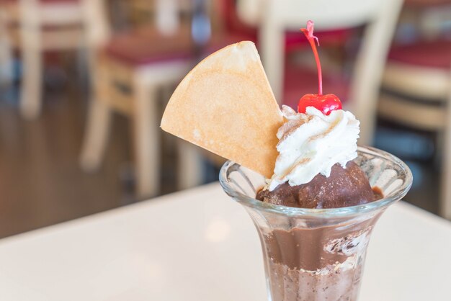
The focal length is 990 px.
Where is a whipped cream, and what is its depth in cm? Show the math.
Position in the image: (313, 145)
Edges: (268, 182), (354, 117)
Apparent size = √((354 - 268)² + (182 - 117)²) = 108 px
Physical size ≈ 5.2 cm
Distance = focal length · physical size / apparent size = 990 · 5.2 / 108 = 47.7 cm
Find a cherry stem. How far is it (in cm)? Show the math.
Position in the image: (313, 46)
Edges: (308, 21), (322, 94)
Apparent size = √((322 - 308)² + (94 - 21)²) = 74 px
Physical size ≈ 3.6 cm
Distance = focal length · physical size / apparent size = 990 · 3.6 / 74 = 48.2 cm
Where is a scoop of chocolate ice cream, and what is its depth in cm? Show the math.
Position in the image: (326, 190)
Edges: (258, 199), (379, 190)
Apparent size = √((379 - 258)² + (199 - 190)²) = 121 px
Physical size ≈ 5.9 cm
Distance = focal length · physical size / apparent size = 990 · 5.9 / 121 = 48.3 cm
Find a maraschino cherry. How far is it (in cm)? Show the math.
Position in the image: (319, 97)
Edges: (308, 21), (323, 113)
Apparent size = √((323 - 308)² + (113 - 21)²) = 93 px
Physical size ≈ 4.6 cm
Distance = focal length · physical size / apparent size = 990 · 4.6 / 93 = 49.0 cm
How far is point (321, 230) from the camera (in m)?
0.46
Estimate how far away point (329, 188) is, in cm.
47.8
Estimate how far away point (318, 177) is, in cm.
47.9
